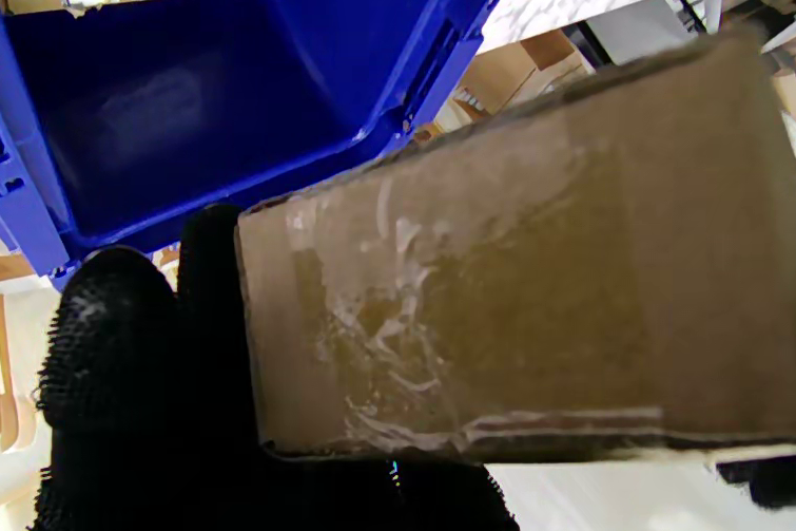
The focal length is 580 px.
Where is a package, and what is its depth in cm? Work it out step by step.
Location: (536, 294)
Endpoints: (515, 108), (553, 460)
Span in the image = sqrt((553 - 515)^2 + (460 - 108)^2) = 354 px
True span: about 4.3 cm
Distance from the camera = focal length * true span / span in the image = 580 * 4.3 / 354 = 7.0 cm
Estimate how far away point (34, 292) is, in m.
0.552
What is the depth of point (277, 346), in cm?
9.2
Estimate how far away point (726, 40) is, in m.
0.058
